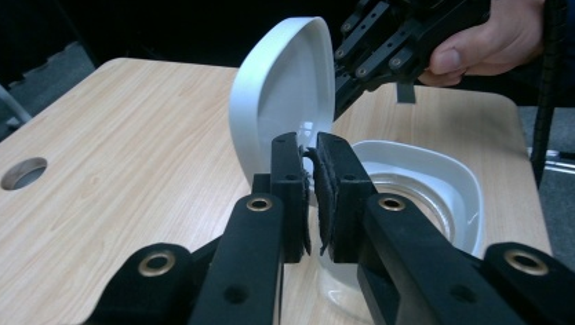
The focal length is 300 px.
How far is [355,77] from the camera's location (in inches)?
8.12

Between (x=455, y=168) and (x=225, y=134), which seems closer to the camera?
(x=455, y=168)

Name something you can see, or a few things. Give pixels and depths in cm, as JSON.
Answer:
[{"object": "white collar", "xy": [435, 168], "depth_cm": 28.7}]

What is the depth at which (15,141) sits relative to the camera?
1.255 feet

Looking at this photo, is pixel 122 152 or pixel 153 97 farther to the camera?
pixel 153 97

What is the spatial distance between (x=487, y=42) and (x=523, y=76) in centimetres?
9.0

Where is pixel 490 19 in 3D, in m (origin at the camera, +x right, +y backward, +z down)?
(0.128, -0.188, -0.090)

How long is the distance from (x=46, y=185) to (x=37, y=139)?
9.5cm

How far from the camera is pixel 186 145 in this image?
34.7 cm

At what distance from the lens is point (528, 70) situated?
0.238 metres

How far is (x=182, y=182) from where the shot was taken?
0.310m

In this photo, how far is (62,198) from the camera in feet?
1.018

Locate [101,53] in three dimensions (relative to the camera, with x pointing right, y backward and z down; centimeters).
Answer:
(-68.2, -108.3, -40.1)

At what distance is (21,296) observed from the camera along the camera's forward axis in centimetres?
24.3

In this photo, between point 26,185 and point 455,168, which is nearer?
point 455,168

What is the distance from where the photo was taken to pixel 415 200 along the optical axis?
10.60 inches

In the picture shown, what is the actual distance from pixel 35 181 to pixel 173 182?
16.8cm

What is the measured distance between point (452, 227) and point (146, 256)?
0.828 feet
